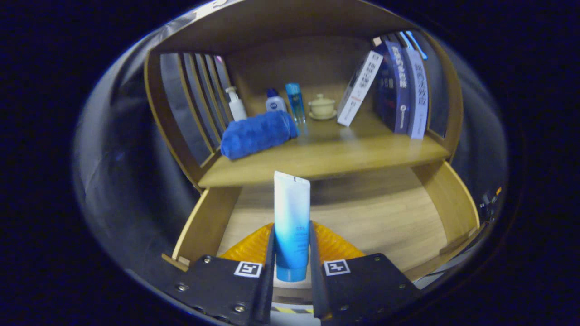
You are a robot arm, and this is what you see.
Determine whether the pulled-out wooden drawer near x=381, y=222 or the small blue-capped bottle near x=275, y=102 is closer to the camera. Tell me briefly.
Answer: The pulled-out wooden drawer, I think.
Need the closer of the white pump bottle near x=235, y=105 and the wooden countertop near x=344, y=154 to the camera. Tell me briefly.
Answer: The wooden countertop.
How much distance separates the camera from the slim blue bottle near x=294, y=102? I need it in millimeters. Roughly is fine. Answer in a sentence.
Answer: It's about 398mm away.
How far back from the lens is the saucer near x=326, y=117? I need it in millimeters. Roughly is fine. Tell me briefly.
Answer: Approximately 401mm.
quick q: the spot at x=339, y=265 farther from cam than the rolled blue towel near x=258, y=133?
Answer: no
Do you think the spot at x=238, y=72 or the spot at x=358, y=198 is closer to the camera? Tell me briefly.
Answer: The spot at x=358, y=198, by the look of it.
